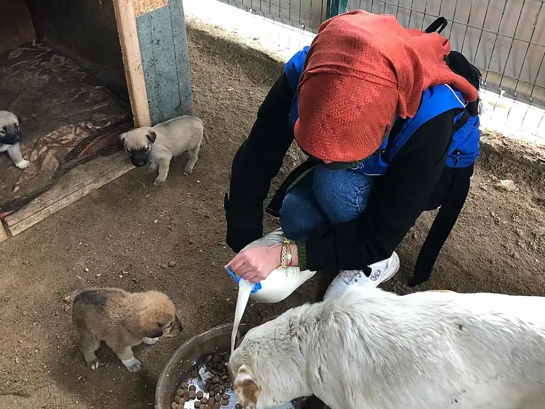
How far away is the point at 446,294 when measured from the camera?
197 centimetres

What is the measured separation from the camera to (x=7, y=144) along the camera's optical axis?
140 inches

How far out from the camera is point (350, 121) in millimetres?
1606

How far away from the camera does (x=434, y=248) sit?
2725mm

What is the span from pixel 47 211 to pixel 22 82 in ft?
5.47

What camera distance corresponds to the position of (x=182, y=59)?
3722mm

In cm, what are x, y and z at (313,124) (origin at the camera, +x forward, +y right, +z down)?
(165, 13, -25)

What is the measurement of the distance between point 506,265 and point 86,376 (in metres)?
2.39

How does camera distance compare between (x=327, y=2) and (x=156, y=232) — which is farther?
(x=327, y=2)

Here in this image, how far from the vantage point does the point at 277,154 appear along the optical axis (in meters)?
2.41

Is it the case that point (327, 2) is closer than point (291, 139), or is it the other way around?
point (291, 139)

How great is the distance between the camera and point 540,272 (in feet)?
10.1

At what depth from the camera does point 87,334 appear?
2444mm

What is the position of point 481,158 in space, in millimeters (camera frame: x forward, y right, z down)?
(3869, 1500, -329)

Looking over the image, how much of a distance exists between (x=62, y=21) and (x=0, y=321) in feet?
9.84

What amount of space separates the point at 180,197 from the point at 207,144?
63 cm

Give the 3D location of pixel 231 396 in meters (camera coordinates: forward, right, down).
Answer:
(2.44, -0.19, 0.88)

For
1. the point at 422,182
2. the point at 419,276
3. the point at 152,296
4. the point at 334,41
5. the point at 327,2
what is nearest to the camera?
the point at 334,41

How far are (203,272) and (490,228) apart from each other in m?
1.80

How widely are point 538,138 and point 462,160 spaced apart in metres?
1.86

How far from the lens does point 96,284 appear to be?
3.00 m

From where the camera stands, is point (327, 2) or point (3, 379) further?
point (327, 2)

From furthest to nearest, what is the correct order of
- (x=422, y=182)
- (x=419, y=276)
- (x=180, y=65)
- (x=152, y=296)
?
(x=180, y=65), (x=419, y=276), (x=152, y=296), (x=422, y=182)
